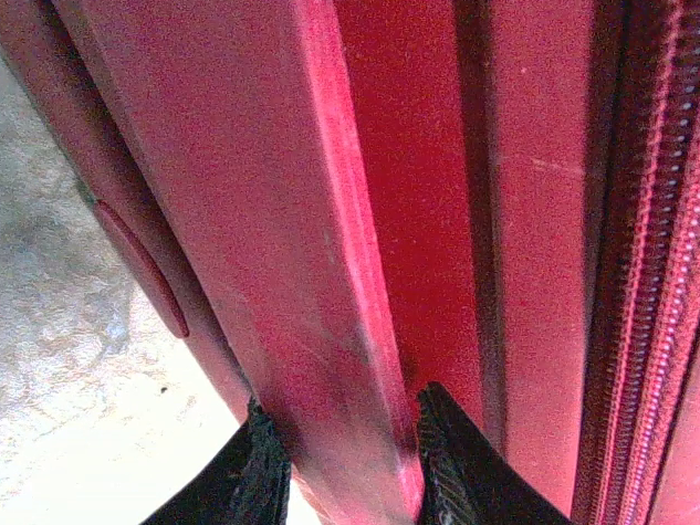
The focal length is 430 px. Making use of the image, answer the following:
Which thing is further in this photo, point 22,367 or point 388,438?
point 22,367

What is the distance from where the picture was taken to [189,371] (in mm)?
147

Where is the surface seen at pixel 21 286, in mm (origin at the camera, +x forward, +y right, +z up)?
(99, -76, -6)

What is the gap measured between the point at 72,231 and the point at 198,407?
0.245ft

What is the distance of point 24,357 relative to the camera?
100 millimetres

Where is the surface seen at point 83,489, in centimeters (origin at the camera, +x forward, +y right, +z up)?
(11.5, -7.1, -6.1)

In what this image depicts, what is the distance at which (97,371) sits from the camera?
0.117 metres

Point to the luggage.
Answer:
[330,218]

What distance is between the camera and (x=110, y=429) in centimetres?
12.1

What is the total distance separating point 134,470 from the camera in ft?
0.423

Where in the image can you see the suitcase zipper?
(638,274)

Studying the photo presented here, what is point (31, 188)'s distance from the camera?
100mm

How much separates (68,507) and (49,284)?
0.059 meters

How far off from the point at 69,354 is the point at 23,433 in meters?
0.020

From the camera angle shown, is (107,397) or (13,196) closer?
(13,196)

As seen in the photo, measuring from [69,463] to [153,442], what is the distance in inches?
1.04

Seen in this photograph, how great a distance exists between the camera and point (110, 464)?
0.121m

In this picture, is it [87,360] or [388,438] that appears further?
[87,360]

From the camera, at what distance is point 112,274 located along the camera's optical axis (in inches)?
4.69
